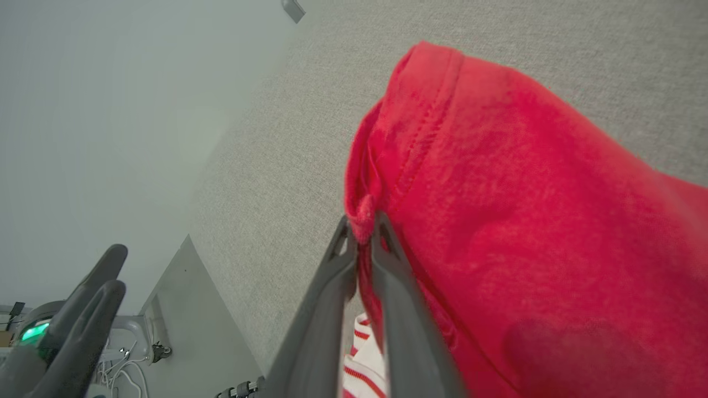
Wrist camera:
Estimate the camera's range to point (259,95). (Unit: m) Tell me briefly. About 0.425m.
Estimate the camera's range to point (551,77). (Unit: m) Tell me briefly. About 0.191m.
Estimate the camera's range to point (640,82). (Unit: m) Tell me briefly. About 0.161m.
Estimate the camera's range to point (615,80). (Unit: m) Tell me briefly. About 0.169m.
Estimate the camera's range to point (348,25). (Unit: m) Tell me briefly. About 0.375m.
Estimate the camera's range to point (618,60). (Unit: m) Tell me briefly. About 0.174m.
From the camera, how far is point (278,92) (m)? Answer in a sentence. The camera is 0.389m from point (278,92).
